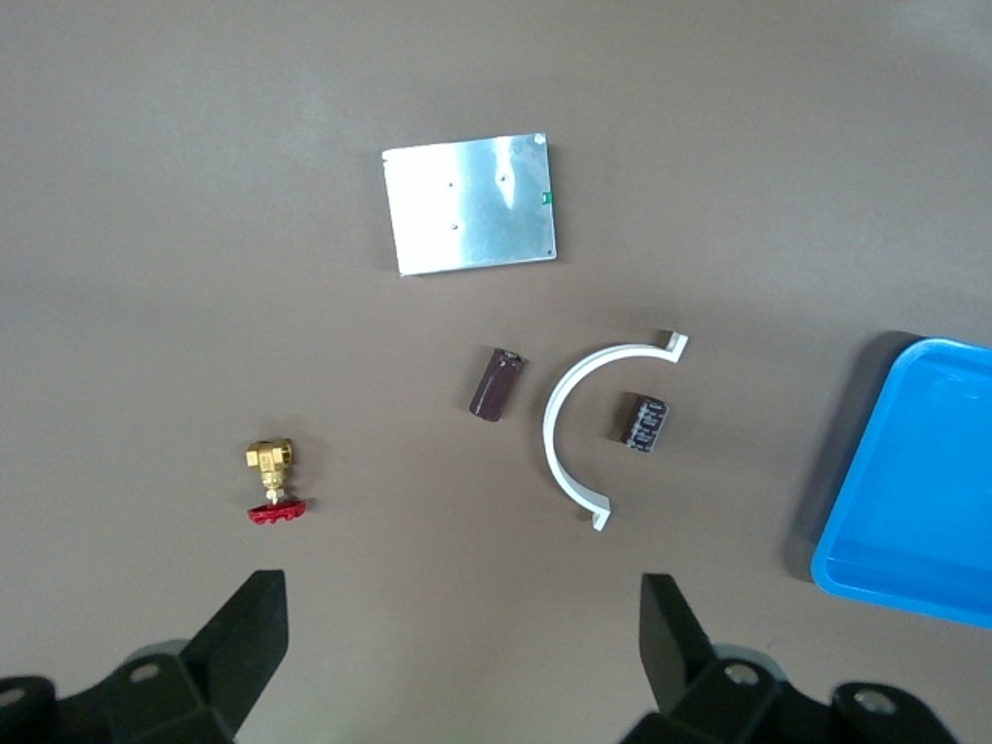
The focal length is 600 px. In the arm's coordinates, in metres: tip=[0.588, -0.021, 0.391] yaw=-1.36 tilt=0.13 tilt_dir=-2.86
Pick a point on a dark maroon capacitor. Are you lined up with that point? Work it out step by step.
Dark maroon capacitor: at (504, 368)
Going straight down, the gripper lands at: (485, 353)
Offset right in the image ≈ 0.017 m
Offset up in the image ≈ -0.010 m
Image right, in the arm's axes = (cos(yaw), sin(yaw)) = (cos(-1.36), sin(-1.36)) = (0.209, -0.978)
Image up, in the arm's axes = (-sin(yaw), cos(yaw)) = (0.978, 0.209)
Move = offset right × image right + offset up × image up = 0.017 × (0.209, -0.978) + (-0.010) × (0.978, 0.209) = (-0.006, -0.019) m
Target = tip + move = (0.588, -0.021) + (-0.006, -0.019) = (0.582, -0.040) m
Length of the move = √((-0.006)² + (-0.019)²) = 0.01992 m
Lined up (within 0.02 m)? 0.01992 < 0.02, so yes
